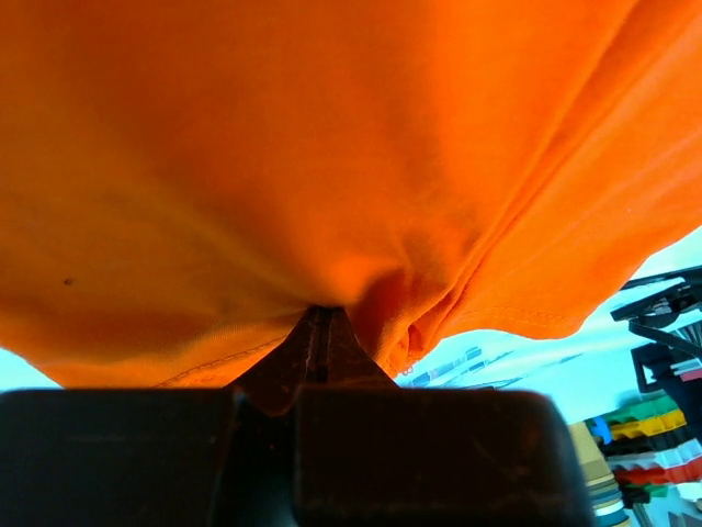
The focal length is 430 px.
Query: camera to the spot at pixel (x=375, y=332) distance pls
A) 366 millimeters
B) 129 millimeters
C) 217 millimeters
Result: B
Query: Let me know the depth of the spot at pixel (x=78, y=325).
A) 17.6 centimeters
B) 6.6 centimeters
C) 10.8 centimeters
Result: C
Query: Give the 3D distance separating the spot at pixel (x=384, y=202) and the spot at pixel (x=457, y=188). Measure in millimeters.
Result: 16 millimeters
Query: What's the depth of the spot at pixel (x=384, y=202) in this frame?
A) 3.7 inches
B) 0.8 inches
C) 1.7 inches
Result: A
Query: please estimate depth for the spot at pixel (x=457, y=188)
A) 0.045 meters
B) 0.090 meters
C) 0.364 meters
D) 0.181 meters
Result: B
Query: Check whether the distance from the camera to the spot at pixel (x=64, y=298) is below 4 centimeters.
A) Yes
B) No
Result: B
